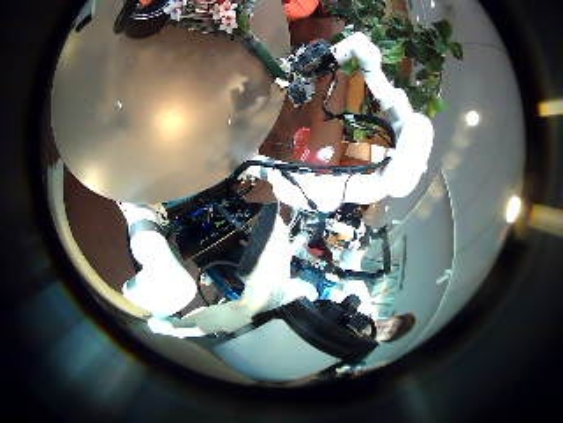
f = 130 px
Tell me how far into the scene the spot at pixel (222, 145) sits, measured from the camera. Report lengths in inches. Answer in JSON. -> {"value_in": 15.4}
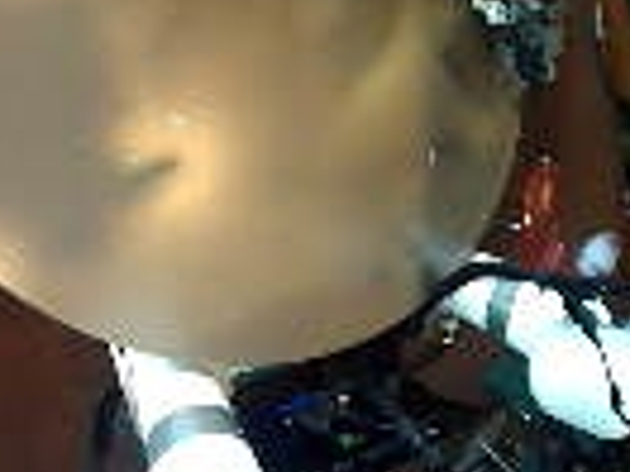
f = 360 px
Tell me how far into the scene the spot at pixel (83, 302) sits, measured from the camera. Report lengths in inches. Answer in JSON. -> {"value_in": 10.3}
